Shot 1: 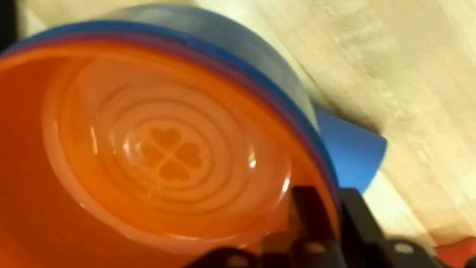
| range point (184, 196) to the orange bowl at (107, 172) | 0.030 m |
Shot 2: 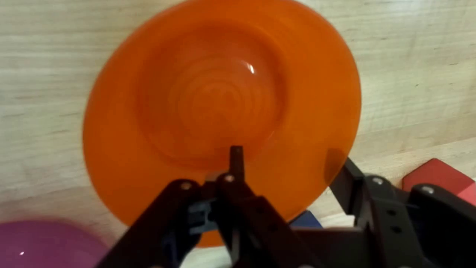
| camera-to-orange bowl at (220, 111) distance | 0.153 m |
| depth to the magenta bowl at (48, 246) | 0.157 m |
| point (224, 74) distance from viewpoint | 0.144 m |
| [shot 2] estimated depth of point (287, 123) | 0.159 m |
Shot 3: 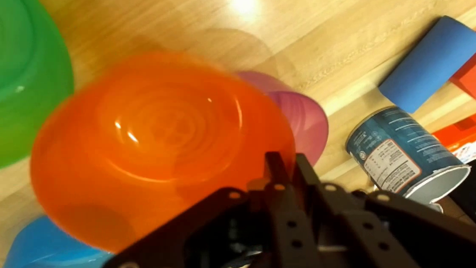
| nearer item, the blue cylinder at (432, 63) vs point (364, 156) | The blue cylinder at (432, 63) |
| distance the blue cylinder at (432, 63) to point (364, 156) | 0.109 m |
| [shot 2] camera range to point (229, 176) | 0.123 m |
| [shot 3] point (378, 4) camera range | 0.233 m |
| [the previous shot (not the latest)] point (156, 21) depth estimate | 0.122 m |
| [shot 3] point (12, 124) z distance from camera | 0.185 m |
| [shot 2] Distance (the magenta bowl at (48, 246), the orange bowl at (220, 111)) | 0.126 m |
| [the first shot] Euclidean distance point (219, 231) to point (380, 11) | 0.133 m |
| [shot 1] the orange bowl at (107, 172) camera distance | 0.202 m |
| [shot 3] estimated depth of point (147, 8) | 0.174 m |
